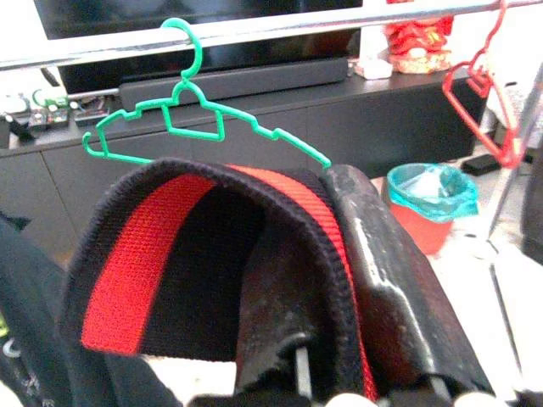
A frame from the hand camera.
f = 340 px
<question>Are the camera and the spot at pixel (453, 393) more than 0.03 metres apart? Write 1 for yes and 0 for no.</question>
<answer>1</answer>
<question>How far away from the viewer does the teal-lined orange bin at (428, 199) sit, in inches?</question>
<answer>41.7 inches.</answer>
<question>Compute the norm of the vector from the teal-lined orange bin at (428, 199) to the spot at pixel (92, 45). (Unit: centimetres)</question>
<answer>99.5 centimetres.</answer>
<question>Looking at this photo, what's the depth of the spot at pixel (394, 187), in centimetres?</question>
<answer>111.8 centimetres.</answer>
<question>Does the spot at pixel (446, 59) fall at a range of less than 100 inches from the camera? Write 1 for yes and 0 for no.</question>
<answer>1</answer>
